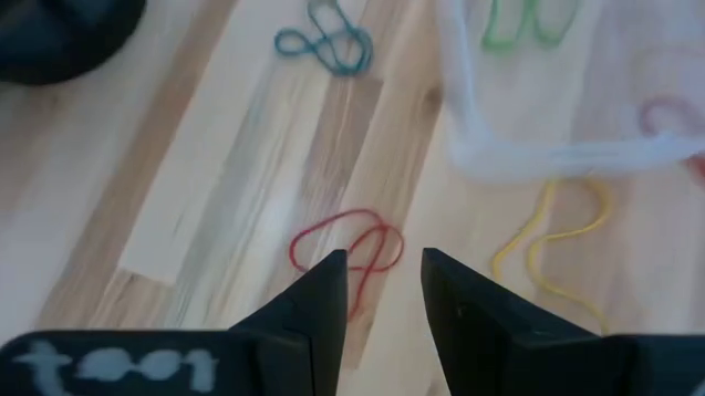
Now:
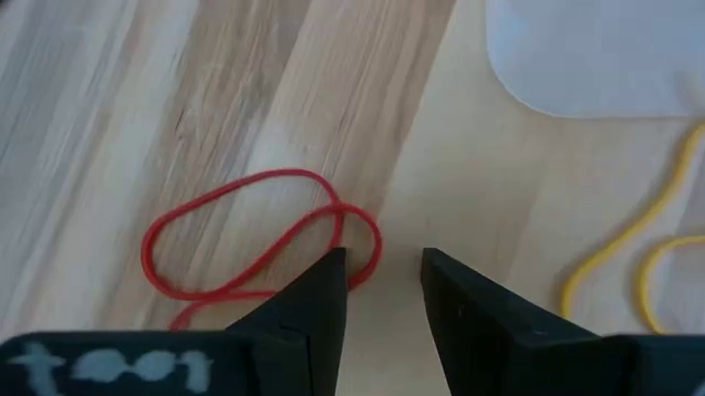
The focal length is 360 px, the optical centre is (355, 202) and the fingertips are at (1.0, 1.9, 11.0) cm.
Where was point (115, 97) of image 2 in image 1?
[273, 184]
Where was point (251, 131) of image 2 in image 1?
[340, 191]
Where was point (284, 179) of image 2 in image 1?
[357, 214]
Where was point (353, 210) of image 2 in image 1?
[390, 227]
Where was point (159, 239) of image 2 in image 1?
[297, 244]
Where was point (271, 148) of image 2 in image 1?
[350, 199]
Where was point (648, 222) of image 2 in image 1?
[531, 229]
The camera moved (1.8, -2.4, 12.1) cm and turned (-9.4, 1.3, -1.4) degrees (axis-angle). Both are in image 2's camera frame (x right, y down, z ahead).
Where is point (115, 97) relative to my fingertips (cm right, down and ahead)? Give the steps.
In image 1: (273, 184)
Lens distortion: small
Corrected for the turn = (273, 184) rotated by (9.4, -1.3, 1.4) degrees = (264, 121)
Parallax in x = 264 − 115 = 149 px
Pixels from centre = 264 − 355 = -91 px
Depth = (focal length × move right − pixels from centre × move ahead) ÷ parallax = (360 × 1.8 − (-91) × 12.1) ÷ 149 = (648 − (-1101.1)) ÷ 149 = 1749.1 ÷ 149 = 11.7 cm
Right of the camera = (x − centre x) × depth ÷ focal length = (115 − 355) × 11.7 ÷ 360 = -7.8 cm
Down from the camera = (y − centre y) × depth ÷ focal length = (97 − 202) × 11.7 ÷ 360 = -3.4 cm
From the fingertips = (right, down, depth) − fingertips = (-7.8, -3.4, 11.7) − (1.0, 1.9, 11.0) = (-8.8, -5.3, 0.7) cm
Between the fingers? no
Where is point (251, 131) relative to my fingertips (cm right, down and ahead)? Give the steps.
In image 1: (340, 191)
Lens distortion: small
Corrected for the turn = (340, 191) rotated by (9.4, -1.3, 1.4) degrees = (332, 131)
Parallax in x = 332 − 251 = 81 px
Pixels from centre = 332 − 355 = -23 px
Depth = (focal length × move right − pixels from centre × move ahead) ÷ parallax = (360 × 1.8 − (-23) × 12.1) ÷ 81 = (648 − (-278.3)) ÷ 81 = 926.3 ÷ 81 = 11.4 cm
Right of the camera = (x − centre x) × depth ÷ focal length = (251 − 355) × 11.4 ÷ 360 = -3.3 cm
Down from the camera = (y − centre y) × depth ÷ focal length = (131 − 202) × 11.4 ÷ 360 = -2.2 cm
From the fingertips = (right, down, depth) − fingertips = (-3.3, -2.2, 11.4) − (1.0, 1.9, 11.0) = (-4.3, -4.1, 0.4) cm
Between the fingers? no
